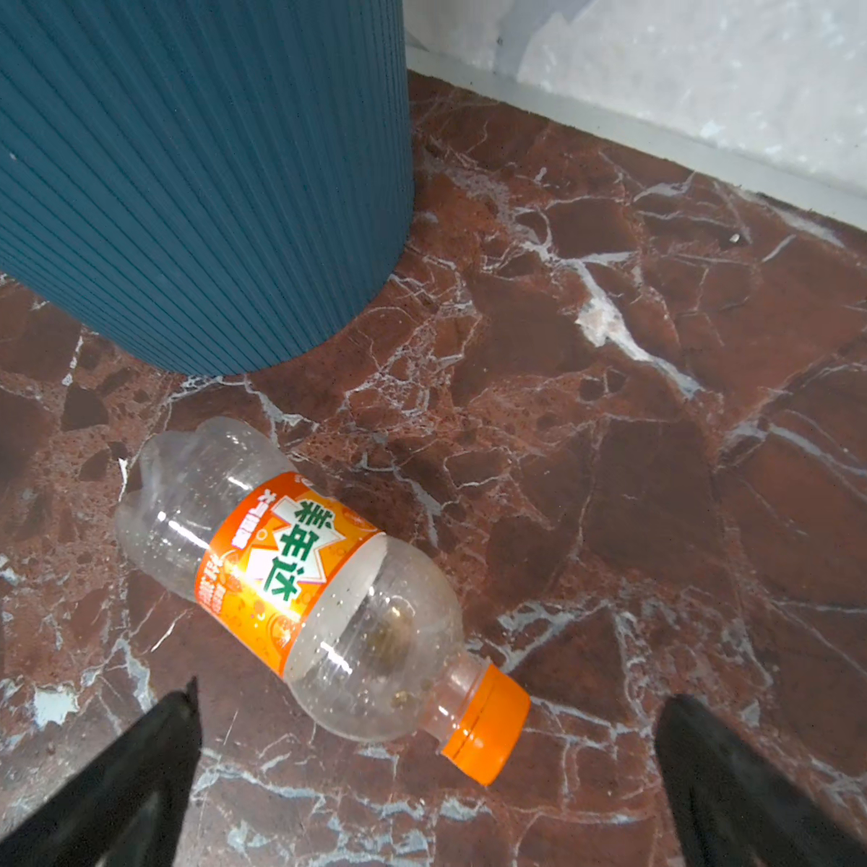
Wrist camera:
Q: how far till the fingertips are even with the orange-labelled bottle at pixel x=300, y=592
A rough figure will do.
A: about 5 cm
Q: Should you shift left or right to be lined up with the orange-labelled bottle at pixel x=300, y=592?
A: left
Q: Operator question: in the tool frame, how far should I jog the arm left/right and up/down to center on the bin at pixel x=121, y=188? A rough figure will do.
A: left 9 cm, up 8 cm
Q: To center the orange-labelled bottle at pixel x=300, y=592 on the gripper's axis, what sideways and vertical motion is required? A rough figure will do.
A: left 4 cm, down 2 cm
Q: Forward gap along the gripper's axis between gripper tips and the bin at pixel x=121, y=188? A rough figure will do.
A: about 10 cm
